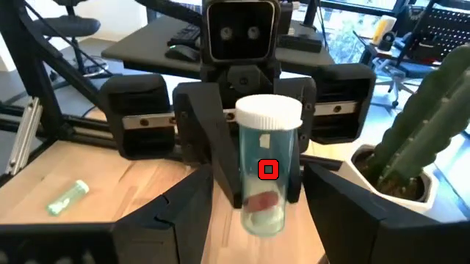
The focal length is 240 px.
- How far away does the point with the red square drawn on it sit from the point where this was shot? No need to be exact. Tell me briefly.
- I'd say 10 centimetres.
